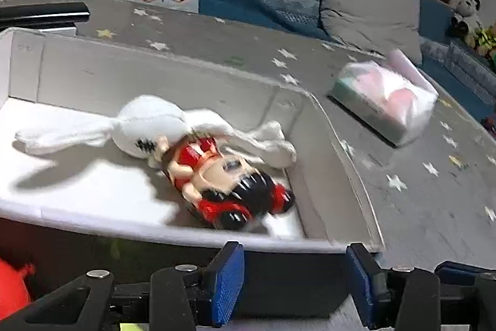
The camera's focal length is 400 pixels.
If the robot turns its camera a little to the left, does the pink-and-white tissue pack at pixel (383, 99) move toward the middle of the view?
No.
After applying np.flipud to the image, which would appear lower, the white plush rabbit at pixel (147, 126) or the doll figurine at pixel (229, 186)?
The white plush rabbit.
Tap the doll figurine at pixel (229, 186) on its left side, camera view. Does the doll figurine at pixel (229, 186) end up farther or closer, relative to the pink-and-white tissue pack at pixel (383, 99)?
Closer.
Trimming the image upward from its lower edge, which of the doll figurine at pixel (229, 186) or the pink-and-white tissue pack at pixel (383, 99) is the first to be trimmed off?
The doll figurine.
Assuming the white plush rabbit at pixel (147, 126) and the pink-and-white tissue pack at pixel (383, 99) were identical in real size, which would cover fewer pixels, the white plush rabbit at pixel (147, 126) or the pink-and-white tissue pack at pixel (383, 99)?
The pink-and-white tissue pack.
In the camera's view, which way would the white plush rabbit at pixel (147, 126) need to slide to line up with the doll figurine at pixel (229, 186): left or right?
Right.
